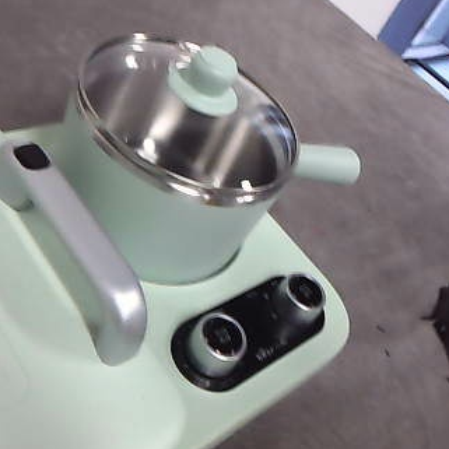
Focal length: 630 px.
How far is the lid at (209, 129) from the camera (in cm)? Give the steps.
Physical span ≈ 15.3 cm
Edge pixels: (93, 53), (286, 179)
Apparent span = √((286 - 93)² + (179 - 53)²) = 230 px
Depth = focal length × physical span / apparent span = 630 × 15.3 / 230 = 41.9 cm
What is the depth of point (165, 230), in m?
0.38
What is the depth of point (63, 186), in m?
0.35
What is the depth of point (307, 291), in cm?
44.3
